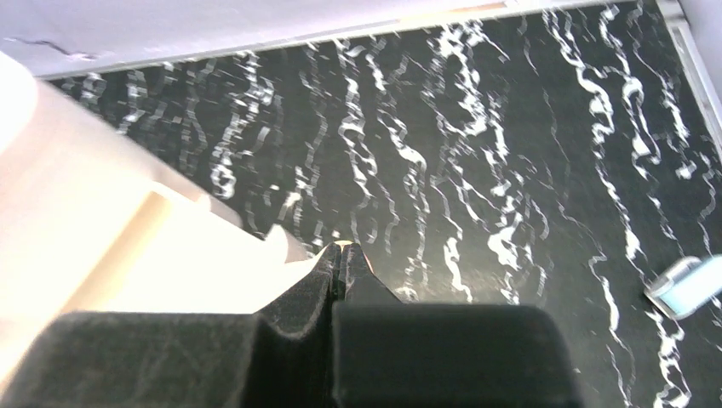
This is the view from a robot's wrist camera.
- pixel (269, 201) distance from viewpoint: 16 inches
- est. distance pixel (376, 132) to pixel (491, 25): 8 inches
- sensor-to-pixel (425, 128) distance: 17 inches
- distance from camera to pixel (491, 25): 18 inches
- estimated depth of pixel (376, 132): 17 inches
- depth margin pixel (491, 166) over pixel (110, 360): 15 inches
